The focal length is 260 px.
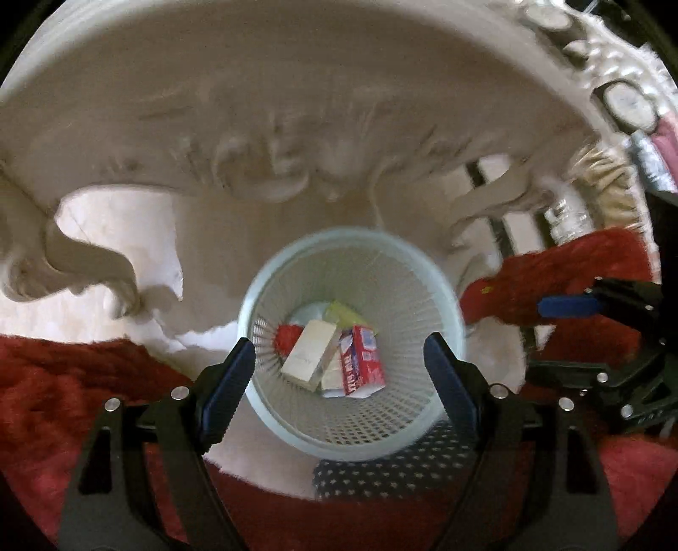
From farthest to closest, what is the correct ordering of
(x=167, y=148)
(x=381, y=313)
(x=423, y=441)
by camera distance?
(x=381, y=313)
(x=423, y=441)
(x=167, y=148)

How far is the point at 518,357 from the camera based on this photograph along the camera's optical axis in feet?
1.888

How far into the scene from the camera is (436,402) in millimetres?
256

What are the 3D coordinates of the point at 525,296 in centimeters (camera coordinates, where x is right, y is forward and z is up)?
(30.8, 35.0, -3.4)

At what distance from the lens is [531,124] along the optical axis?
0.191 metres

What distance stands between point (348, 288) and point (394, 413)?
0.678ft

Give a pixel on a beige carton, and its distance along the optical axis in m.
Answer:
(309, 352), 0.377 m

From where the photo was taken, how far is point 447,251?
0.598 meters

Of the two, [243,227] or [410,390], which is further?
[243,227]

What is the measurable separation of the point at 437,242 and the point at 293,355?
0.434 m

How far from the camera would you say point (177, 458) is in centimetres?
4.4

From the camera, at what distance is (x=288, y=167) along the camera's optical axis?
0.601 ft

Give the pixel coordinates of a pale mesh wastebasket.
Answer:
[296, 428]

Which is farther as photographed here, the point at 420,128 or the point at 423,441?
the point at 423,441

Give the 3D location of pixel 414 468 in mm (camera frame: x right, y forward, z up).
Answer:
(86, 230, -221)

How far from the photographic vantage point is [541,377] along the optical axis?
0.105 meters

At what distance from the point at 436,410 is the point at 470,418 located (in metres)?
0.225

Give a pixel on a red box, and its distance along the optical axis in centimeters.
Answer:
(362, 360), 37.0 centimeters

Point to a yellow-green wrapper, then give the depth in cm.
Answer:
[345, 313], 44.4 cm

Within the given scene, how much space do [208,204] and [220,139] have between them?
0.408 meters

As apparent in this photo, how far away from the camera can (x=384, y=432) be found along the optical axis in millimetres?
246
